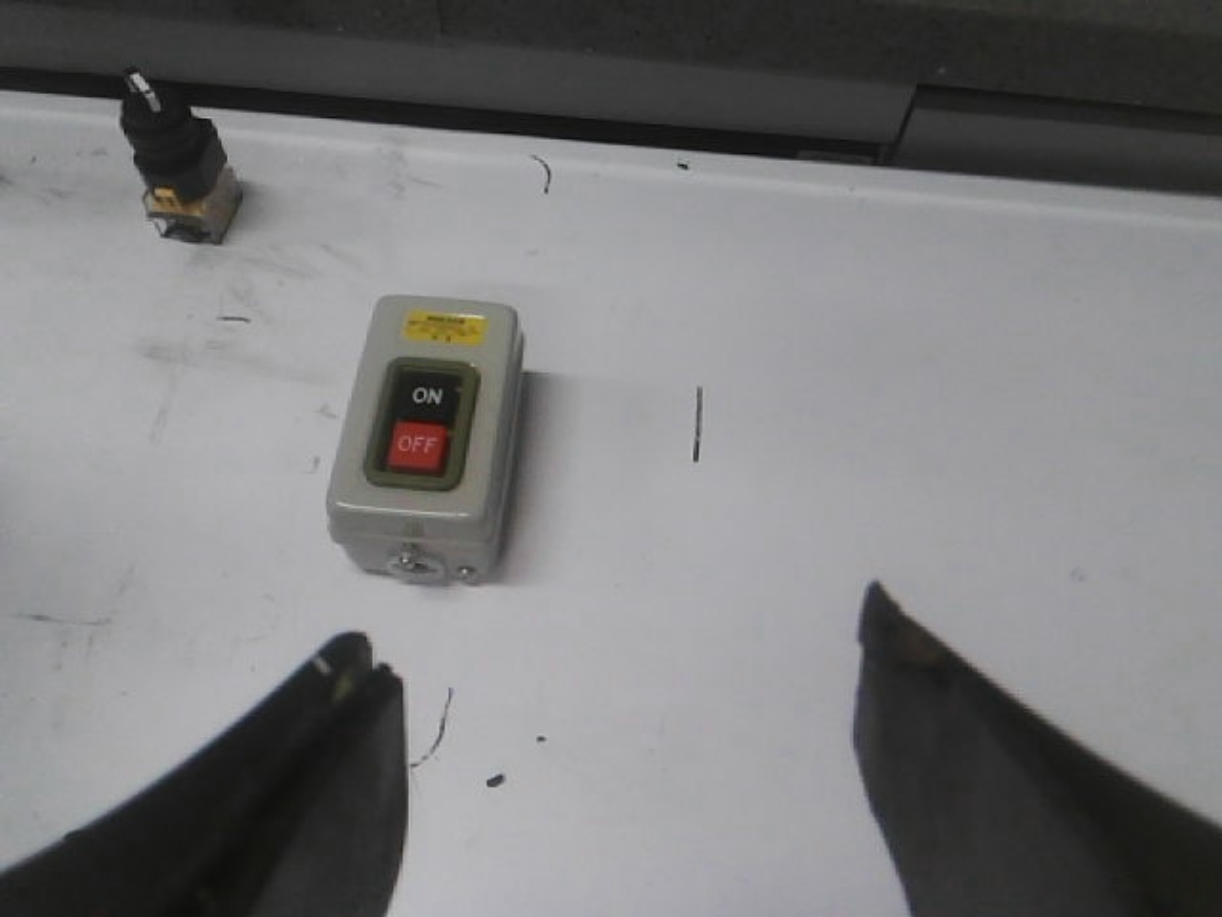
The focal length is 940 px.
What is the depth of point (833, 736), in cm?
32.8
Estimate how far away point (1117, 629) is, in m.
0.353
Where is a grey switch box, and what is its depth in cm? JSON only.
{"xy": [422, 472], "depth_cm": 31.6}
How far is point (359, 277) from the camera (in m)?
0.429
